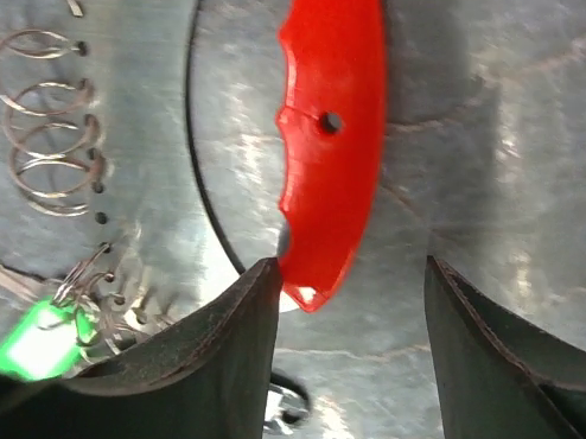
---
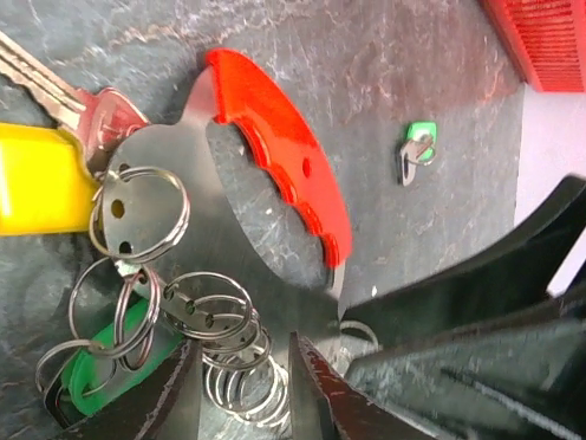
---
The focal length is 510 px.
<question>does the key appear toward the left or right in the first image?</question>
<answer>Left.</answer>
